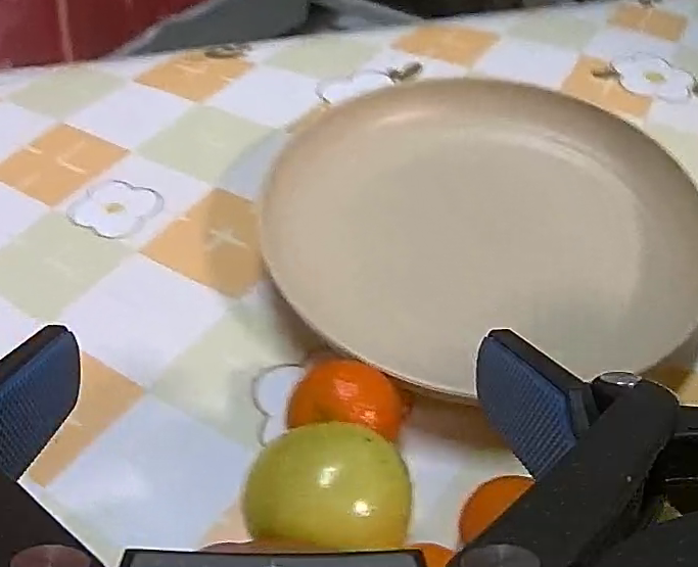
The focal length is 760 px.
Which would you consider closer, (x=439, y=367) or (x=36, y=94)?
(x=439, y=367)

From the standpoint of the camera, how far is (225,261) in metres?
0.325

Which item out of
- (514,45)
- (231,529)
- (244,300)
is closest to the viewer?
(231,529)

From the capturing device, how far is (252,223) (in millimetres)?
342

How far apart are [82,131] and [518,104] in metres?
0.231

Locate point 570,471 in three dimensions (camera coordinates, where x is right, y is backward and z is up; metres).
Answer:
(0.025, -0.082, -0.022)

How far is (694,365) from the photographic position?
0.937ft

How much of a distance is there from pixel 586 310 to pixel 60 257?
22.5cm

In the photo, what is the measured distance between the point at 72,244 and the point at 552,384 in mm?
265

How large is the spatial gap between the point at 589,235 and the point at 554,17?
230 mm

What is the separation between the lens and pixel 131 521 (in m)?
0.238

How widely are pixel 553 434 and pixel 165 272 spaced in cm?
23.4

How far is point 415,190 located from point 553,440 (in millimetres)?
244

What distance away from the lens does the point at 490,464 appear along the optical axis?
10.18 inches

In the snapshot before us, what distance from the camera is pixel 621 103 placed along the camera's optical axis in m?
0.413

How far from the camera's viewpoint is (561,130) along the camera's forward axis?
14.55 inches

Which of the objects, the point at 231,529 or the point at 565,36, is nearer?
the point at 231,529

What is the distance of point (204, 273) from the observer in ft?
1.047

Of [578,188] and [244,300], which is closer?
[244,300]

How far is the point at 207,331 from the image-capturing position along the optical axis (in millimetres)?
298

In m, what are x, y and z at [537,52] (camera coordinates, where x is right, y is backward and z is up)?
(0.120, -0.455, 0.141)

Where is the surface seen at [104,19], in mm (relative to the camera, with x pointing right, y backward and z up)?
(-326, -942, 348)

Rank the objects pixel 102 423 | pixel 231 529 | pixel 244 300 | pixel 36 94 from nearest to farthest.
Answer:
pixel 231 529 → pixel 102 423 → pixel 244 300 → pixel 36 94
